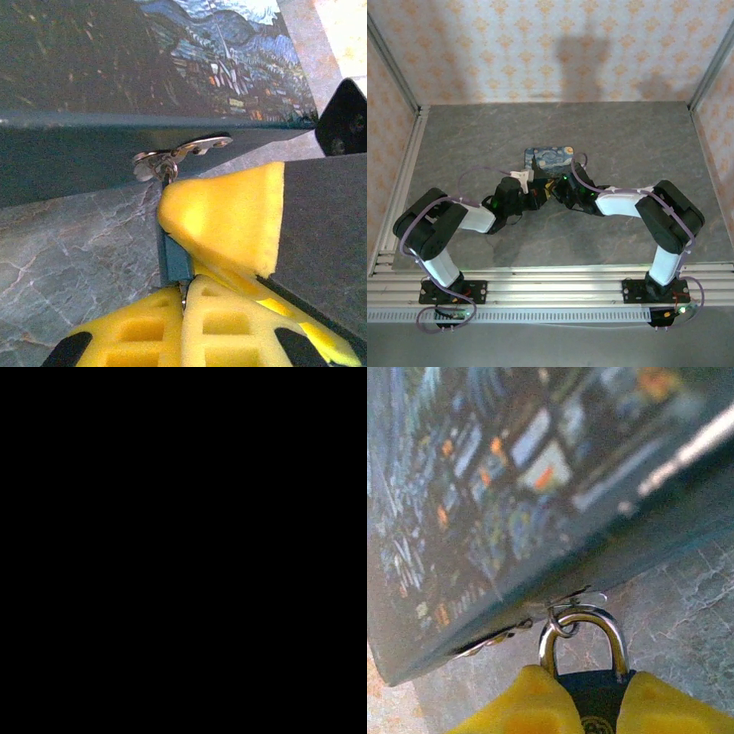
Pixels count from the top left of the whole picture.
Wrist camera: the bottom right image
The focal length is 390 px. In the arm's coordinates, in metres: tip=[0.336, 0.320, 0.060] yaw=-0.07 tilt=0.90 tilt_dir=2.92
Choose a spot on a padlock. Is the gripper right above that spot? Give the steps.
Padlock: at (593, 716)
Where the gripper would land: (708, 638)
Error right in the picture ≈ 0.013 m (as if seen from straight overhead; perspective puts the point's pixel left of the landing spot)
Error up in the picture ≈ 0.011 m (as if seen from straight overhead; perspective puts the point's pixel below the landing spot)
Picture right, in the arm's axes = (cos(yaw), sin(yaw)) = (cos(-0.07), sin(-0.07)) = (0.998, -0.070)
Picture up, in the arm's axes = (-sin(yaw), cos(yaw)) = (0.070, 0.998)
Move = error right × picture right + error up × picture up = 0.013 × (0.998, -0.070) + 0.011 × (0.070, 0.998) = (0.014, 0.010) m
Target = tip + move = (0.336, 0.320) + (0.014, 0.010) = (0.350, 0.330) m
Distance to move = √(0.014² + 0.010²) = 0.017 m
Lined up (within 0.02 m)? 0.017 < 0.02, so yes
